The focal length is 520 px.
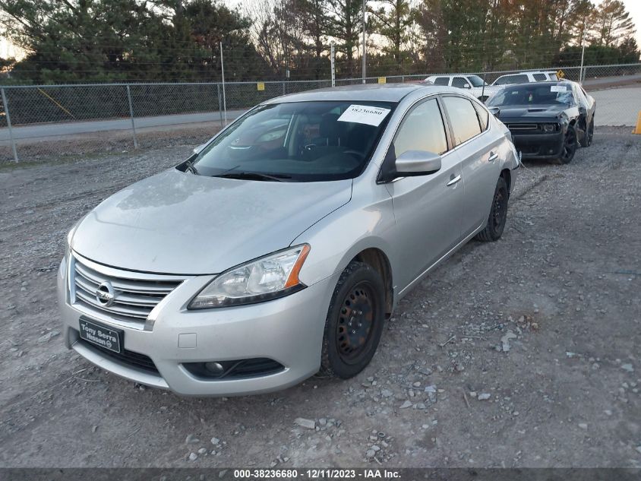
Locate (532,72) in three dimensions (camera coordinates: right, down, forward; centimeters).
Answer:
(903, -714, 2202)

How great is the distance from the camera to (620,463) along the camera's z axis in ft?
8.06

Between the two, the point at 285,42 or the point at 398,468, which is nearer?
the point at 398,468

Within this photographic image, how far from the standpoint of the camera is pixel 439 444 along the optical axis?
2.62m

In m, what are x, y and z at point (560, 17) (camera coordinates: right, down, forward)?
(22.06, -20.42, 47.51)

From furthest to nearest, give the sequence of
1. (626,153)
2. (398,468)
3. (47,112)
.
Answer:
(47,112)
(626,153)
(398,468)

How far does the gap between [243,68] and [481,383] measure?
112ft

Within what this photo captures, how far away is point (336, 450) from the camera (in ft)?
8.56

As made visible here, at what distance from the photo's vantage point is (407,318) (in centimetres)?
396

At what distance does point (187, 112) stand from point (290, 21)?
55.5 ft

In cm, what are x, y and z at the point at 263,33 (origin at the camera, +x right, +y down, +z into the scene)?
(-408, -1477, 3691)

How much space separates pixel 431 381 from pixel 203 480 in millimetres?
1441

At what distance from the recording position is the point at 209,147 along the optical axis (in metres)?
4.24

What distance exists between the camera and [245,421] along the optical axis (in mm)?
2868

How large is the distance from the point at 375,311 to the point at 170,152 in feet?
37.9

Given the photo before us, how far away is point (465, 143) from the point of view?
4530 millimetres

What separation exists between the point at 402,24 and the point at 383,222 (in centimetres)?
3961

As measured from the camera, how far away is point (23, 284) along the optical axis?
479cm

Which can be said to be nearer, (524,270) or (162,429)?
(162,429)

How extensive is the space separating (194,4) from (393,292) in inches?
1388

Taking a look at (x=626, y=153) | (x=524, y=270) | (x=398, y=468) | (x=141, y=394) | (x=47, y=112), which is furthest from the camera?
(x=47, y=112)

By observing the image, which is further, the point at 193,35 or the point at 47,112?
the point at 193,35

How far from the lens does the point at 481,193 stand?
472 cm
